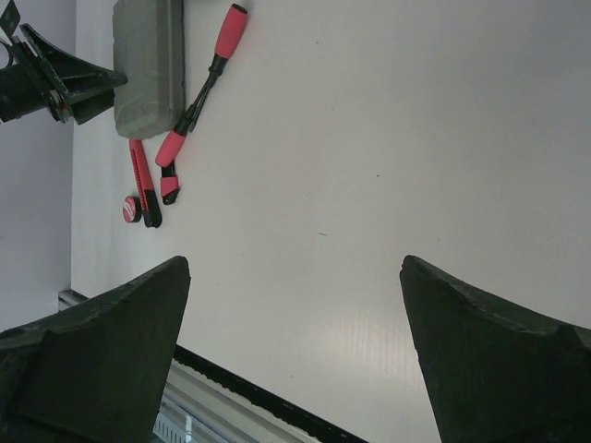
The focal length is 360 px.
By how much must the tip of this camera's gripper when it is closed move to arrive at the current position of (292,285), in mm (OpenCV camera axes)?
(-4, 48, 215)

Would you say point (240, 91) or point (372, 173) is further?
point (240, 91)

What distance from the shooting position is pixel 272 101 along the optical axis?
0.380 metres

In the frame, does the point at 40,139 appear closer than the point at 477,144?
No

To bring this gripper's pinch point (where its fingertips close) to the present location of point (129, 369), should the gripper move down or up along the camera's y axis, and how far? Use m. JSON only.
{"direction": "down", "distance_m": 0.023}

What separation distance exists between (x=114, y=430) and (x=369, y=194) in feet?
0.840

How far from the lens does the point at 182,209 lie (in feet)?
1.609

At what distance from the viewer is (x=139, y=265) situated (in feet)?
1.877

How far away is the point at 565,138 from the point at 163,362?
0.254 m

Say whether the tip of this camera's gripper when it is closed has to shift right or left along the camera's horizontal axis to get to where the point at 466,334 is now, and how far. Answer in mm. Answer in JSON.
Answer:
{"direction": "right", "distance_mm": 45}

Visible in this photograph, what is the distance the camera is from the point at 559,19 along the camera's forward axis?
0.224m

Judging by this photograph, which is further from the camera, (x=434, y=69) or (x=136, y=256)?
(x=136, y=256)

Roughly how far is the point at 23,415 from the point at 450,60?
30.1 centimetres

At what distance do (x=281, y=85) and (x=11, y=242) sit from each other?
27.54 inches

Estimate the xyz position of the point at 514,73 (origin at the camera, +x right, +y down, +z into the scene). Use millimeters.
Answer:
(145, -99, 239)

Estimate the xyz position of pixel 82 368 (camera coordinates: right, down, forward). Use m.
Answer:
(-0.045, 0.031, 0.074)

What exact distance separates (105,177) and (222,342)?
1.307 feet

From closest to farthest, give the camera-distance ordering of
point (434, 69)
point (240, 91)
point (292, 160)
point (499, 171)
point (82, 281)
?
1. point (499, 171)
2. point (434, 69)
3. point (292, 160)
4. point (240, 91)
5. point (82, 281)

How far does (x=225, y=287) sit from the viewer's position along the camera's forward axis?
43.2 cm

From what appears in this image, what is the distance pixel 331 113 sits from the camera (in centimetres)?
33.3

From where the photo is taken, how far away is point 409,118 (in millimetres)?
286

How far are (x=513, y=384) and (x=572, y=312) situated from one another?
0.195 m

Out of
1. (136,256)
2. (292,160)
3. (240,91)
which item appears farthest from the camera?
(136,256)

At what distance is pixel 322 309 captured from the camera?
0.341 meters

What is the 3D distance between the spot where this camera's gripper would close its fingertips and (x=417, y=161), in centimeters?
17.5

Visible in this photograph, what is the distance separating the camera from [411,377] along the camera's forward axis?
28.6 cm

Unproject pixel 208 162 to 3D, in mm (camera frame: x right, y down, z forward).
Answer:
(-113, -73, 452)
